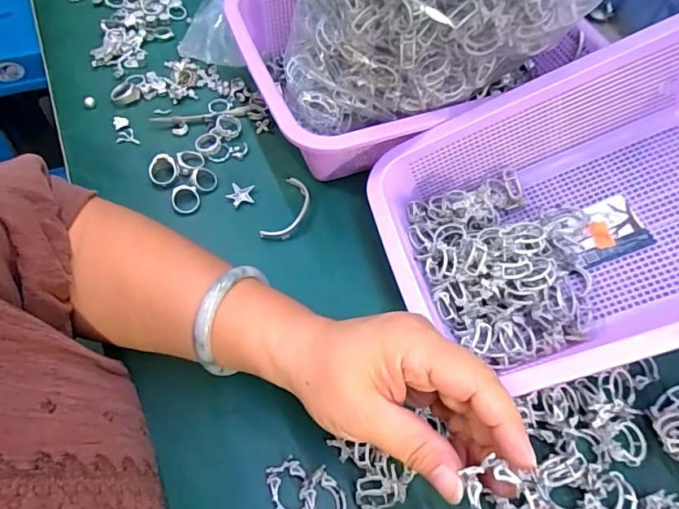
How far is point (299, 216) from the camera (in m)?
0.394
